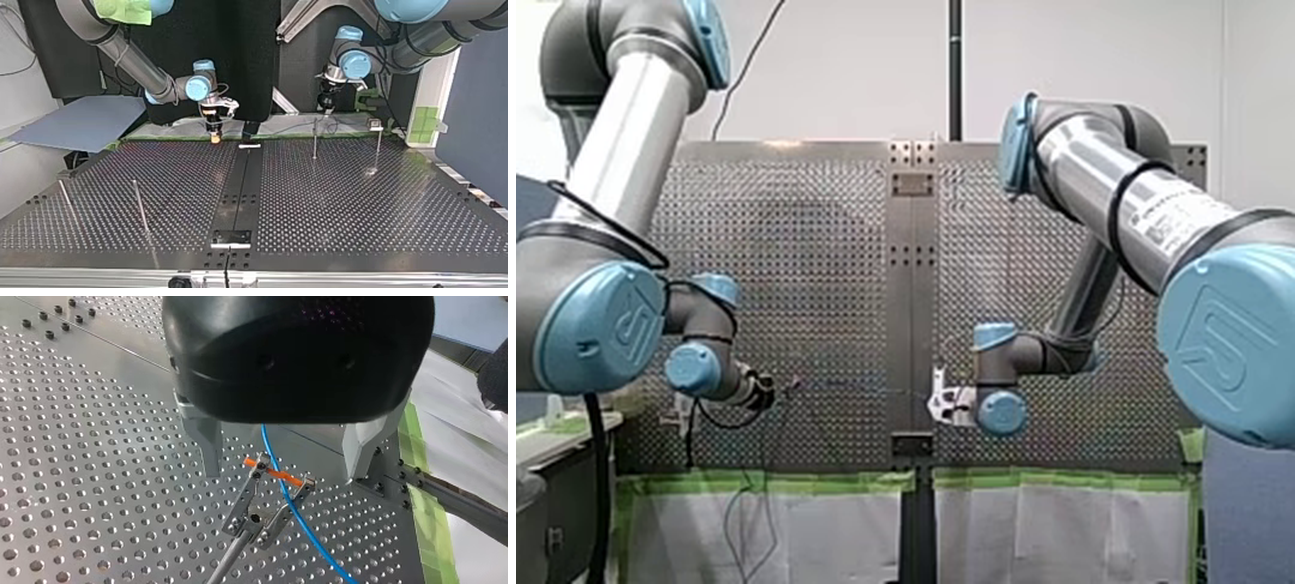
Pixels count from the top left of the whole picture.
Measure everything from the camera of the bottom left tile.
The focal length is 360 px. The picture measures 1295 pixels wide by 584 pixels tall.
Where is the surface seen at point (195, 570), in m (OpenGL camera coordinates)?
(-0.053, -0.100, -0.309)

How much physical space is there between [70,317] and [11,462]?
26.4 cm

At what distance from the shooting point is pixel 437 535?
1.520 ft

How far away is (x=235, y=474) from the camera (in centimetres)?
40.5

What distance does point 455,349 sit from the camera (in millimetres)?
1076

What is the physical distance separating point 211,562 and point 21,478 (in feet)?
0.582

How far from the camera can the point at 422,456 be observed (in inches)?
23.41

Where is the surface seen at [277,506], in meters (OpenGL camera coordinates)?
(0.021, -0.060, -0.393)

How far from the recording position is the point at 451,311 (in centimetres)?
114.7

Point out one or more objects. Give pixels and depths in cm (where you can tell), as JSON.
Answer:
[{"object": "fork clip", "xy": [257, 518], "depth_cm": 21.4}, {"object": "blue cable", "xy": [281, 488]}]

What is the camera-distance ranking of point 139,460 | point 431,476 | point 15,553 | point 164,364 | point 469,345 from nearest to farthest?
point 15,553, point 139,460, point 164,364, point 431,476, point 469,345

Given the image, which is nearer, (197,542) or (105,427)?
(197,542)

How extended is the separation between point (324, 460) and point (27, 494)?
0.335 m

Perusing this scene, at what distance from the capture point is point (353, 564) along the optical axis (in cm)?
37.8

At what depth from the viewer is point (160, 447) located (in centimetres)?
39.1

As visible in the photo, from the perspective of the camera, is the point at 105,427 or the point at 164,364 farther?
the point at 164,364

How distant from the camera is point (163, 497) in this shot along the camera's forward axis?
347mm
